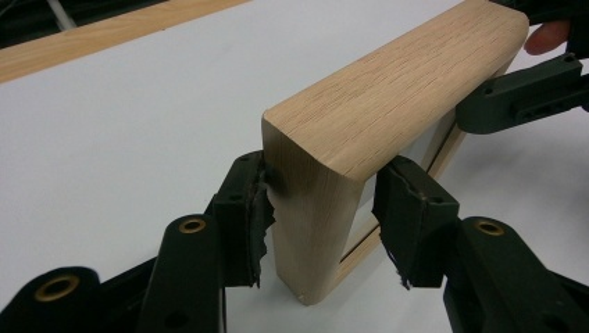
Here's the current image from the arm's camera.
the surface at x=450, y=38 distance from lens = 106 mm
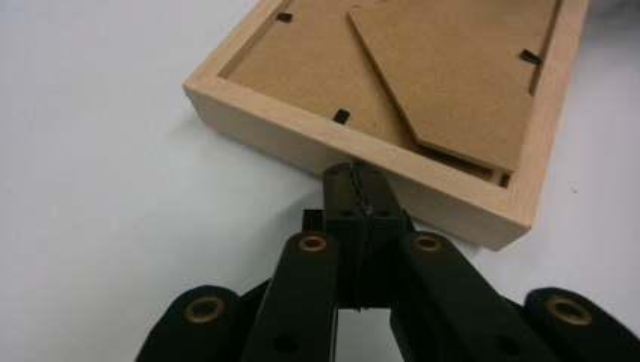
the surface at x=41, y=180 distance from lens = 137 mm
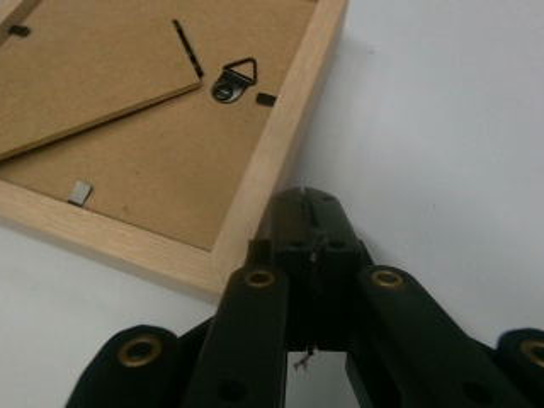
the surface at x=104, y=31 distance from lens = 123 mm
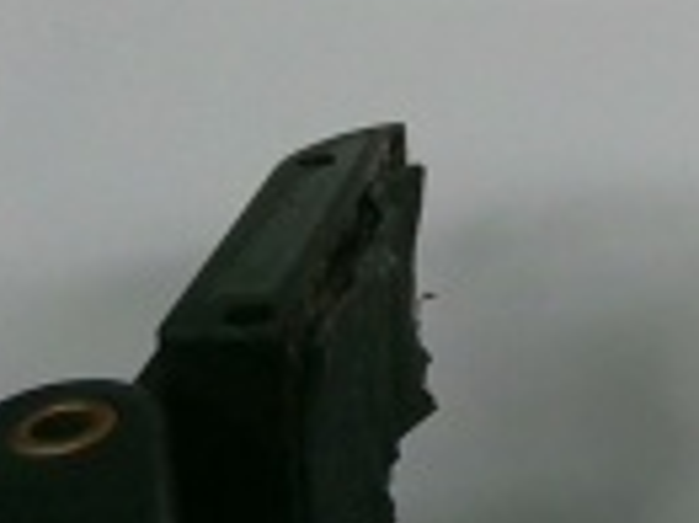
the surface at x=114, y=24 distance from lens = 158 mm
